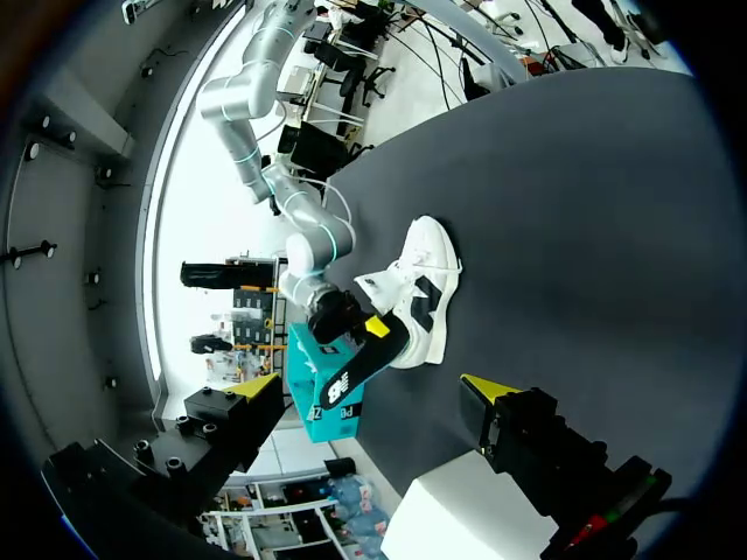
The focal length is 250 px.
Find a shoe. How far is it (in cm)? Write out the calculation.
Pixel: (416, 288)
Endpoints: (379, 311), (458, 278)
Span in the image = sqrt((458 - 379)^2 + (311 - 278)^2) = 86 px
True span: about 15.7 cm
Distance from the camera = focal length * true span / span in the image = 250 * 15.7 / 86 = 45.6 cm
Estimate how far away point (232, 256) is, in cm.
292.5
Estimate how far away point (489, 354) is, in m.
0.357
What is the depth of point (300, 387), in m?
0.963
